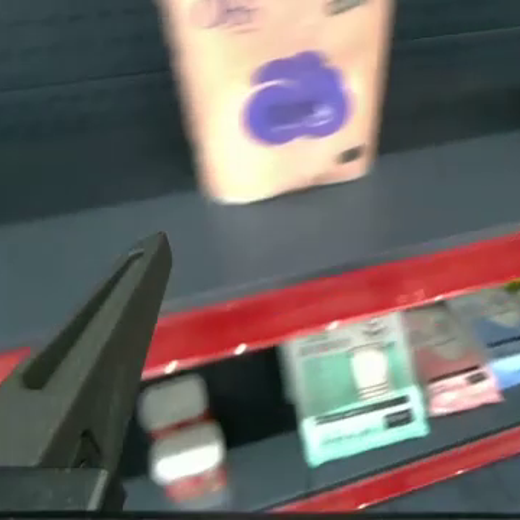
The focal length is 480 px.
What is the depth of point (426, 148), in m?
0.49
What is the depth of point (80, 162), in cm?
48.9
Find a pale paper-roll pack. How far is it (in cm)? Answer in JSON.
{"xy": [279, 59], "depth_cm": 34.4}
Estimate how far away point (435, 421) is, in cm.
69.5
